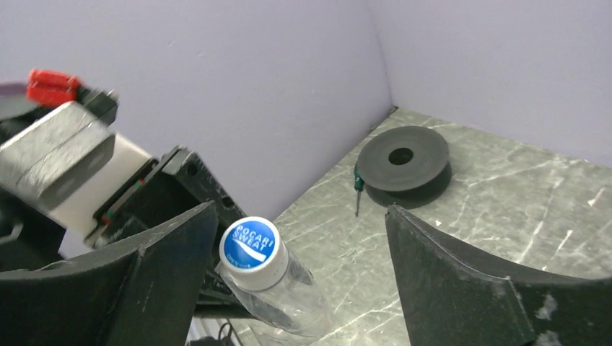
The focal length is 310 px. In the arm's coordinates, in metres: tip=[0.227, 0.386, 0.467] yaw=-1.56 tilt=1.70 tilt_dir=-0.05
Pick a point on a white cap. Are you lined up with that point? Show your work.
White cap: at (253, 252)
Spot straight below the gripper: below the image
Error right in the image ≈ -0.024 m
Error up in the image ≈ -0.016 m (measured in the arm's xy plane; from this camera angle, the point appears above the landing spot)
Image right, in the arm's axes = (cos(yaw), sin(yaw)) = (cos(-1.56), sin(-1.56)) = (0.011, -1.000)
Image up, in the arm's axes = (-sin(yaw), cos(yaw)) = (1.000, 0.011)
Move = error right × image right + error up × image up = -0.024 × (0.011, -1.000) + (-0.016) × (1.000, 0.011) = (-0.016, 0.024) m
Target = tip + move = (0.227, 0.386) + (-0.016, 0.024) = (0.211, 0.410) m
Length of the move = √((-0.016)² + 0.024²) = 0.029 m
Lined up (within 0.02 m)? 0.029 ≥ 0.02, so no
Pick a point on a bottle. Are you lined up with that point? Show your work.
Bottle: at (270, 282)
Spot straight below the gripper: below the image
Error right in the image ≈ -0.023 m
Error up in the image ≈ -0.022 m (measured in the arm's xy plane; from this camera angle, the point appears above the landing spot)
Image right, in the arm's axes = (cos(yaw), sin(yaw)) = (cos(-1.56), sin(-1.56)) = (0.011, -1.000)
Image up, in the arm's axes = (-sin(yaw), cos(yaw)) = (1.000, 0.011)
Move = error right × image right + error up × image up = -0.023 × (0.011, -1.000) + (-0.022) × (1.000, 0.011) = (-0.022, 0.023) m
Target = tip + move = (0.227, 0.386) + (-0.022, 0.023) = (0.205, 0.409) m
Length of the move = √((-0.022)² + 0.023²) = 0.032 m
Lined up (within 0.02 m)? 0.032 ≥ 0.02, so no
